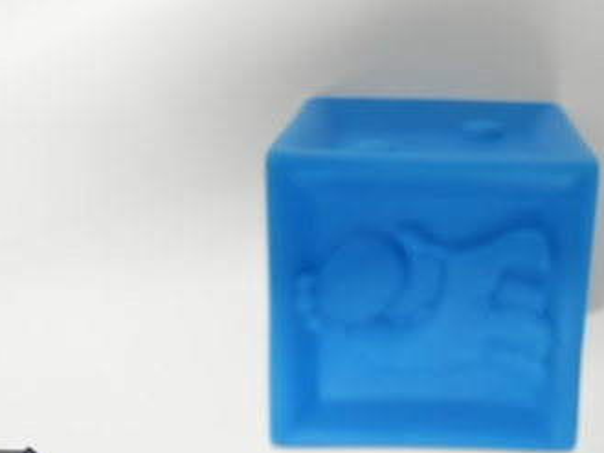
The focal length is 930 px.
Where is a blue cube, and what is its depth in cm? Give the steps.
Location: (432, 220)
Edges: (270, 271), (586, 276)
Apparent size = sqrt((586 - 270)**2 + (276 - 271)**2) = 316 px
True size ~ 5.2 cm
Depth = focal length * true size / apparent size = 930 * 5.2 / 316 = 15.3 cm
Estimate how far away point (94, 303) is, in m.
0.21
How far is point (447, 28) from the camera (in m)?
0.19
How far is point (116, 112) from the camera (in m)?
0.20
